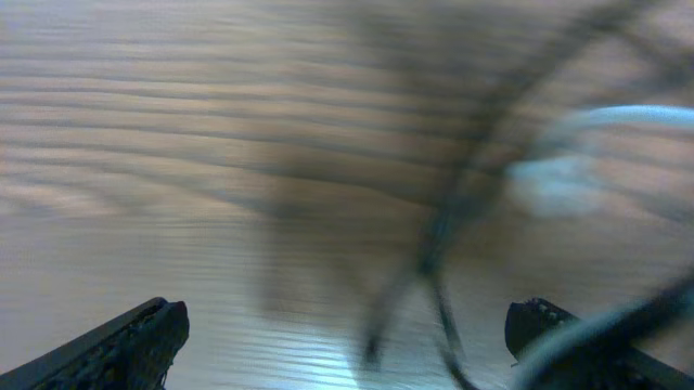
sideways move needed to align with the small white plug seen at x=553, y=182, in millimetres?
Looks like 92 mm to the right.
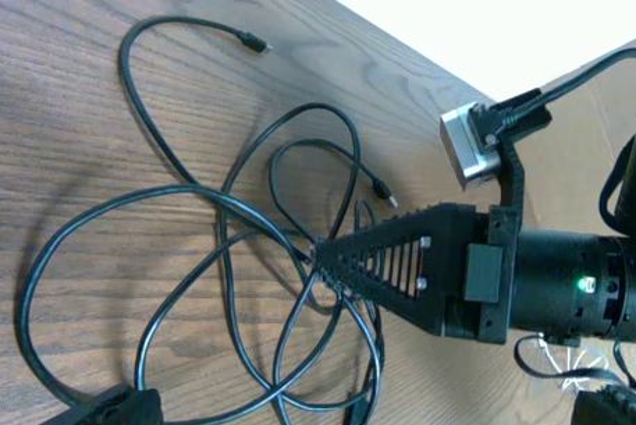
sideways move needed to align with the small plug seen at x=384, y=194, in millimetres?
Looks like 15 mm to the right.
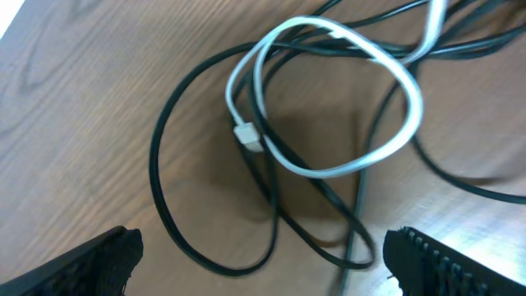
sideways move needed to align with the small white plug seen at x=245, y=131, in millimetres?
Looks like 13 mm to the left.
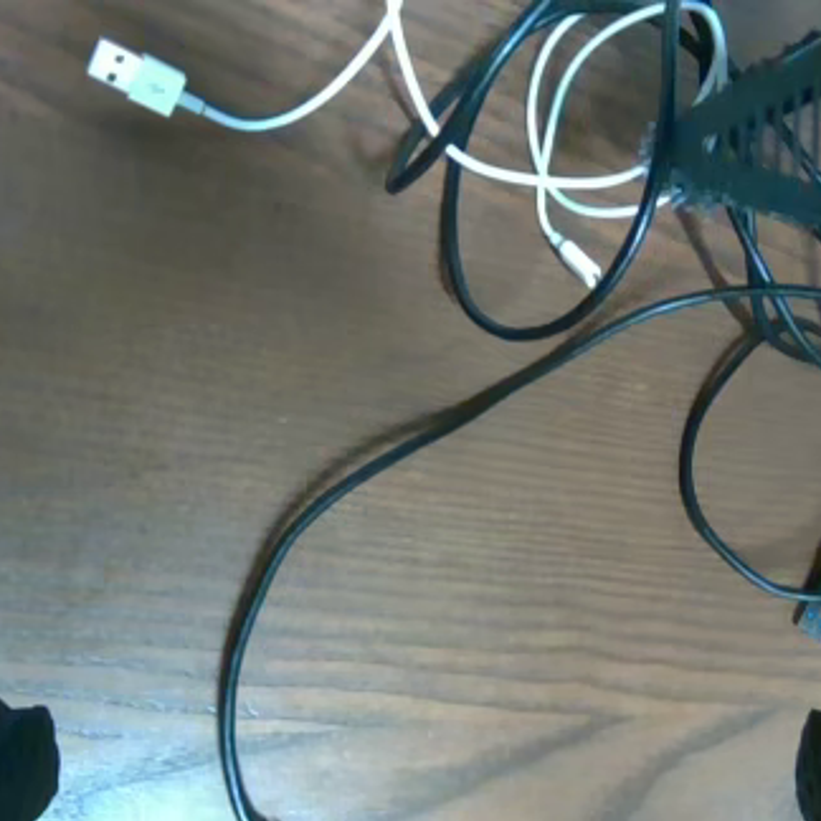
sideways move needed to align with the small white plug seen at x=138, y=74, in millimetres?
Looks like 89 mm to the left.
